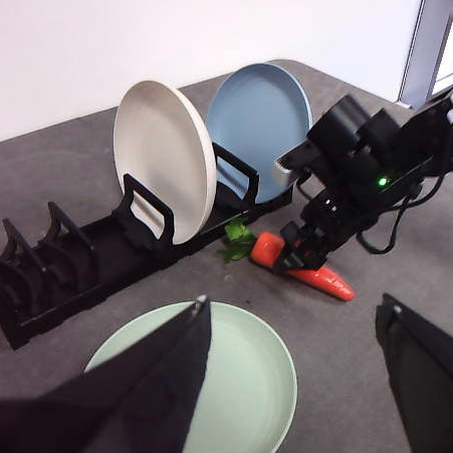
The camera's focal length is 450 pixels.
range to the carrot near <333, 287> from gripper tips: 42.0 cm.
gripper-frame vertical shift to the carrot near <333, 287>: 19.7 cm down.
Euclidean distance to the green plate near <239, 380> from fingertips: 36.1 cm.
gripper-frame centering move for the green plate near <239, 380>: 5.7 cm left; 24.3 cm down.
